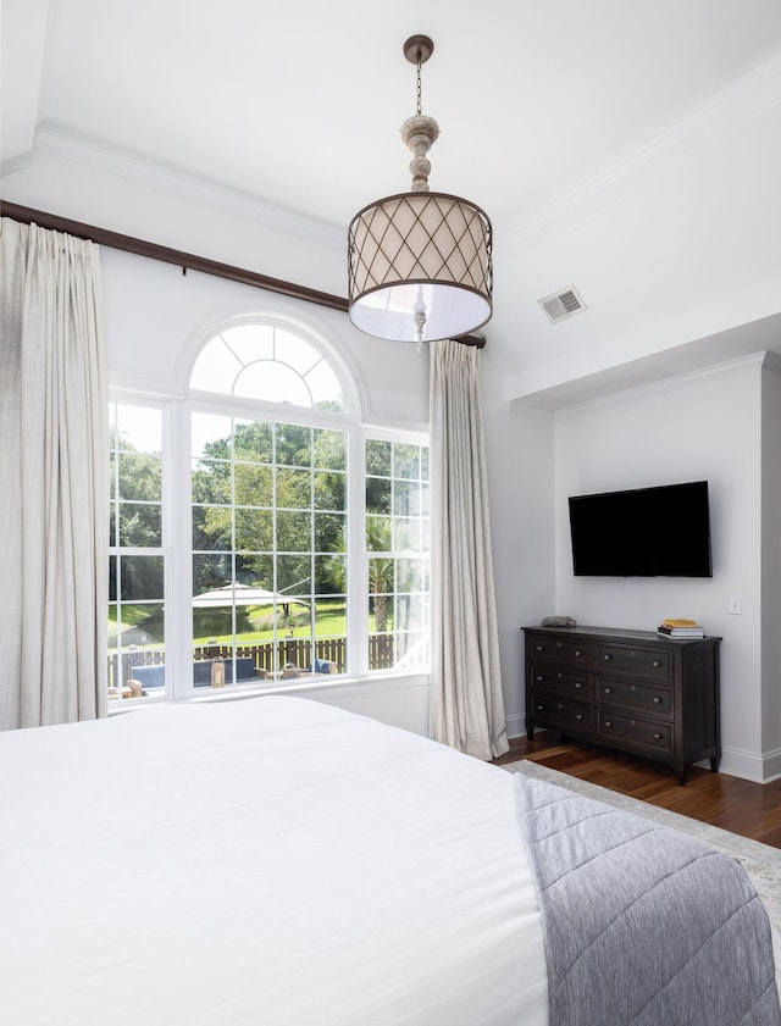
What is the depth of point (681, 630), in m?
3.932
